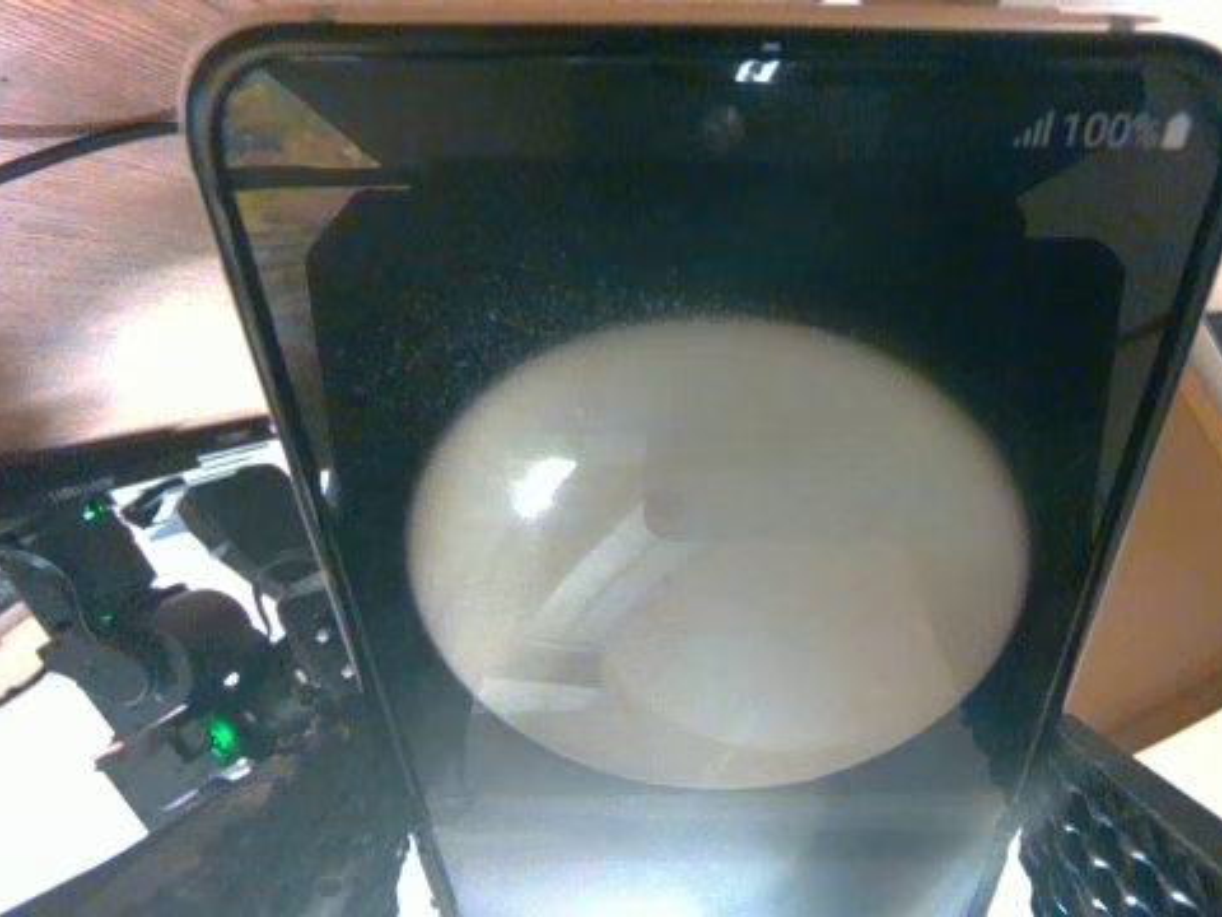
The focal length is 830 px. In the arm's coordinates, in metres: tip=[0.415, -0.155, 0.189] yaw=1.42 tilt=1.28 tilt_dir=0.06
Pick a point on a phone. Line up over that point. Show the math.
Phone: pixel (729, 510)
Going straight down, the gripper lands at: (720, 752)
Gap right in the picture ≈ 0.019 m
Gap up in the picture ≈ 0.021 m
Picture right, in the arm's axes = (cos(yaw), sin(yaw)) = (cos(1.42), sin(1.42)) = (0.150, 0.989)
Picture up, in the arm's axes = (-sin(yaw), cos(yaw)) = (-0.989, 0.150)
Move = gap right × picture right + gap up × picture up = 0.019 × (0.150, 0.989) + 0.021 × (-0.989, 0.150) = (-0.018, 0.022) m
Target = tip + move = (0.415, -0.155) + (-0.018, 0.022) = (0.397, -0.133) m
Length of the move = √((-0.018)² + 0.022²) = 0.028 m
Lined up to begin with (within 0.02 m)? 0.028 ≥ 0.02, so no
